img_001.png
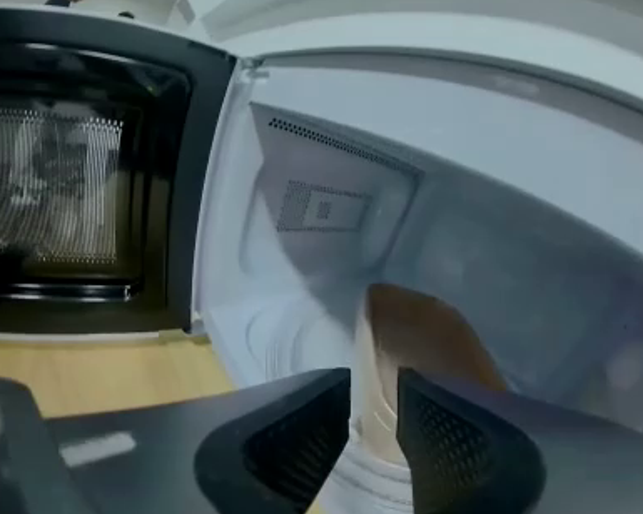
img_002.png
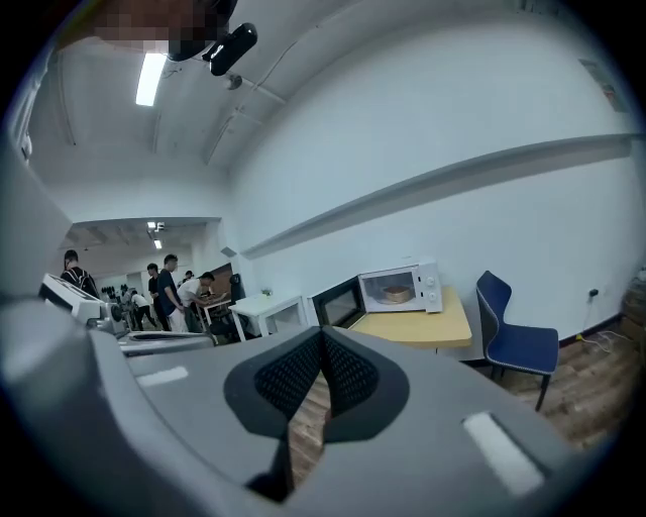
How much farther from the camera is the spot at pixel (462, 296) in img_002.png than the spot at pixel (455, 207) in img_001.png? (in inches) 20.0 inches.
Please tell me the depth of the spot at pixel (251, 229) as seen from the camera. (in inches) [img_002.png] 81.9 inches.
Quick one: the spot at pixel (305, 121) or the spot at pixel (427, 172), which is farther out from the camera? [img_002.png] The spot at pixel (305, 121).
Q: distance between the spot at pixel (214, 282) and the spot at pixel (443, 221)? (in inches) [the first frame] 11.6 inches.
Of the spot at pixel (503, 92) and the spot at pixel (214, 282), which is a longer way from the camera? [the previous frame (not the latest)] The spot at pixel (214, 282).
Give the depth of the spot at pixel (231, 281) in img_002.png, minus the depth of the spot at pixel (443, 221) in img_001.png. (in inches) 84.3 inches.
